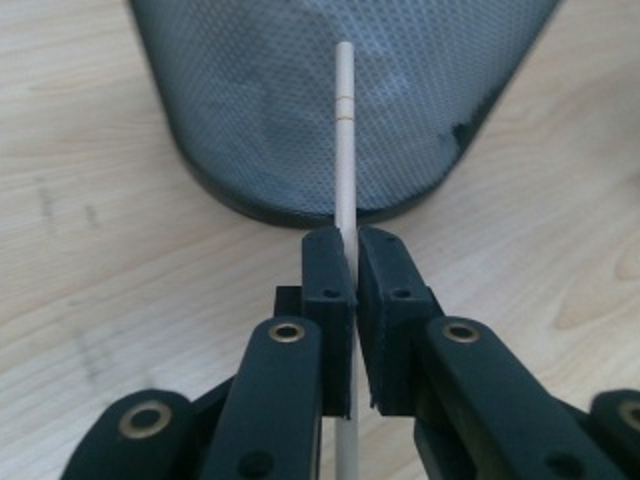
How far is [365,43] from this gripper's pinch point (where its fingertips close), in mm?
85

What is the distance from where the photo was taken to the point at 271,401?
0.057 m

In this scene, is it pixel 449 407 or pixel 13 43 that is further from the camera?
pixel 13 43

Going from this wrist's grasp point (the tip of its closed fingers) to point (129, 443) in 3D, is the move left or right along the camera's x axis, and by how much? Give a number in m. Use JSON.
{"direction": "left", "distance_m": 0.029}

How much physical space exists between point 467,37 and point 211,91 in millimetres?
104

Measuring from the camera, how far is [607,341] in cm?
22.3

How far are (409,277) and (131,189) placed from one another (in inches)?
7.92

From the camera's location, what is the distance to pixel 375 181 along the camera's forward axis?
0.216 metres

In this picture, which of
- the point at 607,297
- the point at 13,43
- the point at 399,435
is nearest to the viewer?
the point at 399,435

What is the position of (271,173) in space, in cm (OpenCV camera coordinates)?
(-2.4, -3.3, 21.2)

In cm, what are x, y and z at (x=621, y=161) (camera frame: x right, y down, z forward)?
(20.5, -5.4, 30.2)

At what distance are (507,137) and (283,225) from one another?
0.571 feet

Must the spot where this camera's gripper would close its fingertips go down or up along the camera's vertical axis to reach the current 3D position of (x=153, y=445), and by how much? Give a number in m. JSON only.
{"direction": "down", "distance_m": 0.018}

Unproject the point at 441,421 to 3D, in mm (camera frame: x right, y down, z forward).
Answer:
(20, 30, 72)

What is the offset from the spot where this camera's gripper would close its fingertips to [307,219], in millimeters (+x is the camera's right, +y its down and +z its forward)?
(-13, -19, 117)

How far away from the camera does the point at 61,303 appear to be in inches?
7.81

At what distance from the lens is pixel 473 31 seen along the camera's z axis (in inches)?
6.21

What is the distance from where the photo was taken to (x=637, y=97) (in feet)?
1.144

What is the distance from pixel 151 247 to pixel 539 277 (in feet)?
0.681

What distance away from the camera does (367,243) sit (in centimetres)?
9.9

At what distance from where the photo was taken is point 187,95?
19.6 cm

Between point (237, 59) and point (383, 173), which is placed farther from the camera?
point (383, 173)

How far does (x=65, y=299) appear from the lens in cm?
20.0

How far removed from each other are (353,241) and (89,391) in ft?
0.464

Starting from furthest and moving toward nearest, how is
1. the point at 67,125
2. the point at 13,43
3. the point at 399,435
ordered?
the point at 13,43 → the point at 67,125 → the point at 399,435

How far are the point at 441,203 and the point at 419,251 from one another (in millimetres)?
39
